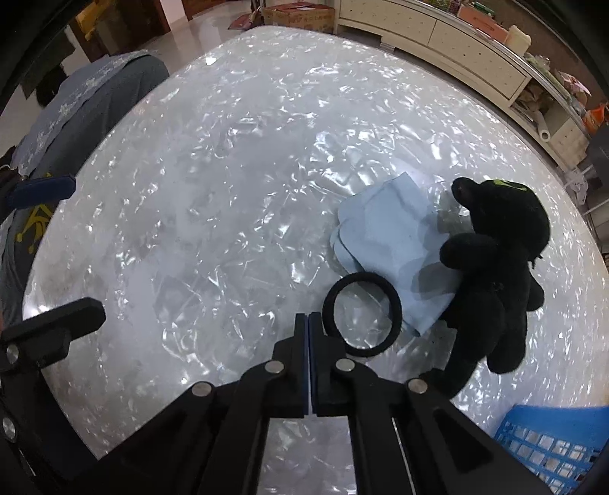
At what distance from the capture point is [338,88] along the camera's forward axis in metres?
0.179

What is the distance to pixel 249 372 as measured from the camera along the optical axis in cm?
7.3

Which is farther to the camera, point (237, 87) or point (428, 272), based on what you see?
point (237, 87)

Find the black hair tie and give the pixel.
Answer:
[362, 314]

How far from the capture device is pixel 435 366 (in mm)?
118

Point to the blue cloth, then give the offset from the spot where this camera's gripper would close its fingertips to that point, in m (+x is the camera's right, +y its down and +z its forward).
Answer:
(392, 244), offset (0.050, -0.046, 0.001)

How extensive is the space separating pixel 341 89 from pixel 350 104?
1.00 inches

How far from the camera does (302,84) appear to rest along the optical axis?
0.178 metres

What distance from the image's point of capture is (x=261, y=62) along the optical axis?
7.49 inches

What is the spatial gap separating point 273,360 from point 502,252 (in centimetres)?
12.6

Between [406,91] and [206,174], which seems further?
[406,91]

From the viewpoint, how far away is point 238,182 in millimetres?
143

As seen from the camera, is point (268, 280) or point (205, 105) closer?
point (268, 280)

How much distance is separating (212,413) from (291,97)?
0.224 metres

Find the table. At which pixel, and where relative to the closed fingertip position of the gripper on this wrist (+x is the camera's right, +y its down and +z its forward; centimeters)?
(228,190), offset (-5.1, -8.1, 1.2)

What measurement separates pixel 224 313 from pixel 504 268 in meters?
0.155

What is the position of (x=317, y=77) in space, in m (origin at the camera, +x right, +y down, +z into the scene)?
(0.012, -0.186, 0.183)

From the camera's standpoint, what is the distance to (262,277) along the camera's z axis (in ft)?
0.418

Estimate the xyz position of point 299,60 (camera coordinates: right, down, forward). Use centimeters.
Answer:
(-0.8, -22.6, 19.3)

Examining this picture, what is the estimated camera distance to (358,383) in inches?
2.65
